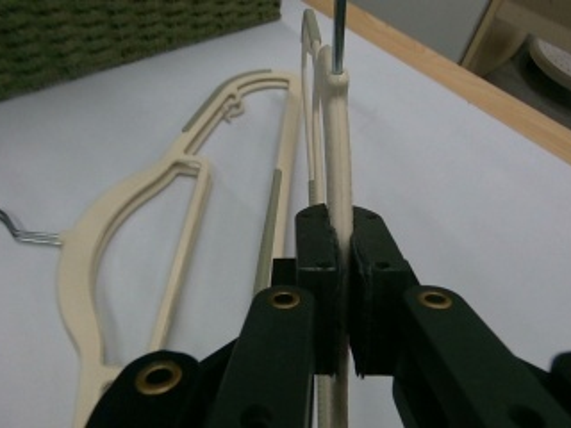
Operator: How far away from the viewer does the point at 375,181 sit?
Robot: 30.1 cm, roughly.
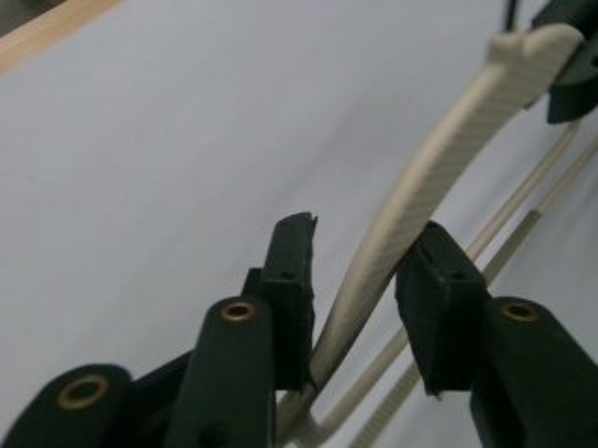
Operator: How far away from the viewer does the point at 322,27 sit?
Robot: 38.3 cm, roughly.
